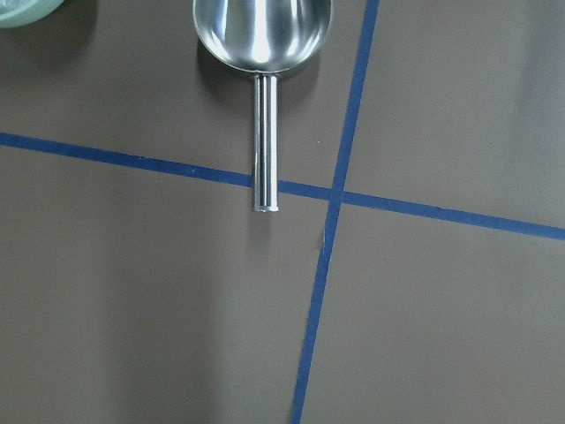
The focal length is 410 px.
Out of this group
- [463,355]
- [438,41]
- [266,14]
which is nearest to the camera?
[266,14]

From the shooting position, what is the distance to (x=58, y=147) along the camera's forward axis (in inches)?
12.77

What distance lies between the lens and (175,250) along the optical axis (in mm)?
334

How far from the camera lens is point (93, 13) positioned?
0.317m

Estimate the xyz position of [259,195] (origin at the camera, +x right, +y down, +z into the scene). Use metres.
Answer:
(-0.016, -0.010, 0.277)

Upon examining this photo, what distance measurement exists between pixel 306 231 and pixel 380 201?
6.5 centimetres

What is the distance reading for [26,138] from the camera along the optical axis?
0.322m

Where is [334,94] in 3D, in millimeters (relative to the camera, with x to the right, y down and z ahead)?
(41, -94, 329)

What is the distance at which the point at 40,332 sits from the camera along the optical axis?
1.100ft

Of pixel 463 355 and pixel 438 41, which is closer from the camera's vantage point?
pixel 438 41

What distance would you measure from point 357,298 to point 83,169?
24.7 centimetres

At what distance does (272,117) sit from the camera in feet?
0.922

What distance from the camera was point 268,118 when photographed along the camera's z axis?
0.280 meters

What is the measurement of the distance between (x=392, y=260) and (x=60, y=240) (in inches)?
10.73

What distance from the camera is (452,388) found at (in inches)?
13.90

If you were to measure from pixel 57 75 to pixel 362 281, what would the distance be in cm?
29.5

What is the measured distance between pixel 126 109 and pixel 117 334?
183 mm

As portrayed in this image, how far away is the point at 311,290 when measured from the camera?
1.120ft

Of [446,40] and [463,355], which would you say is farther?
[463,355]

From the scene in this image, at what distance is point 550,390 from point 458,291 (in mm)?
125

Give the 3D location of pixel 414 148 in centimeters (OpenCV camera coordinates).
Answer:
(10.7, -5.1, 33.5)

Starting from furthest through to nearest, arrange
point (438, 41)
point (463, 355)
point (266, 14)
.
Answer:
point (463, 355)
point (438, 41)
point (266, 14)
